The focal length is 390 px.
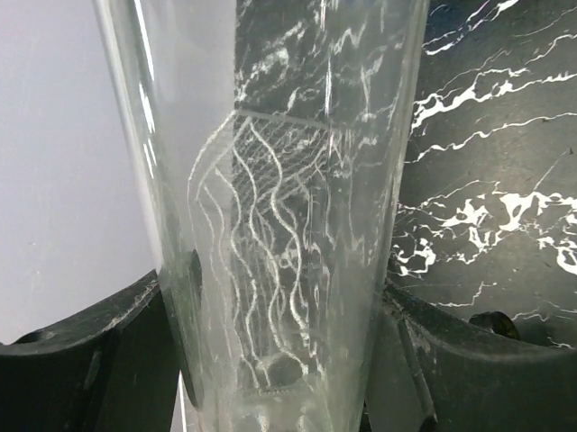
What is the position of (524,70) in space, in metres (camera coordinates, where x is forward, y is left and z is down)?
(0.288, -0.172, -0.106)

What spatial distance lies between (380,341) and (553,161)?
9.29 inches

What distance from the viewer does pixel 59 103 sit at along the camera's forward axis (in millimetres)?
560

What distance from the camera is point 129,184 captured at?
60.6 cm

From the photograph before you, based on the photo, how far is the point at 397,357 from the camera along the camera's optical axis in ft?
0.302

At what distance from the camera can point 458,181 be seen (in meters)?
0.324

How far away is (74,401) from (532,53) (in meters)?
0.340

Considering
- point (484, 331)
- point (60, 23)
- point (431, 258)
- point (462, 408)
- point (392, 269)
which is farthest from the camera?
point (60, 23)

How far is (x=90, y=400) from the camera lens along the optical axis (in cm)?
6.5

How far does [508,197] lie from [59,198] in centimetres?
55.8

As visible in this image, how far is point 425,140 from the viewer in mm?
354

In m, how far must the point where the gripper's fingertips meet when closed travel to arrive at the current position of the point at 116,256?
0.509

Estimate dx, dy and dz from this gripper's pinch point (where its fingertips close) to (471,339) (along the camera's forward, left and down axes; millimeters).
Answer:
(-74, -42, 4)

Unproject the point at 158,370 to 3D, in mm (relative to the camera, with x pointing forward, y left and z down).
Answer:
(102, 35, 41)

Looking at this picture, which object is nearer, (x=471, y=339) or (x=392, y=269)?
(x=471, y=339)

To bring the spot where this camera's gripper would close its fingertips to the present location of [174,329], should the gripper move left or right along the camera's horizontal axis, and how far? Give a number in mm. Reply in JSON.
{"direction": "left", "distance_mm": 27}

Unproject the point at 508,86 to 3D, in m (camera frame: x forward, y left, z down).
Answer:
(0.296, -0.165, -0.097)

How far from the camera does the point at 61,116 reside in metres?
0.560

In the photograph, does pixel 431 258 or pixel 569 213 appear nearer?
pixel 569 213

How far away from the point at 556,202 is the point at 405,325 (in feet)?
0.779

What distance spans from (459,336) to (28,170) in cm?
61.1

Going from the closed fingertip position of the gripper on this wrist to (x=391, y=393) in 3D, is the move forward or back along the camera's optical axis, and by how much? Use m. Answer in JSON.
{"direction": "back", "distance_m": 0.053}

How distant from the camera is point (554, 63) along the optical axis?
0.889 feet

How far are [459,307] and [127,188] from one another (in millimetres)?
499

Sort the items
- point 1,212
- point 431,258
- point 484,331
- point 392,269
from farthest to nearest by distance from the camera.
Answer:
point 1,212 > point 392,269 > point 431,258 > point 484,331

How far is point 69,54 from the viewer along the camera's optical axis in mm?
573

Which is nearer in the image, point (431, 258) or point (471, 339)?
point (471, 339)
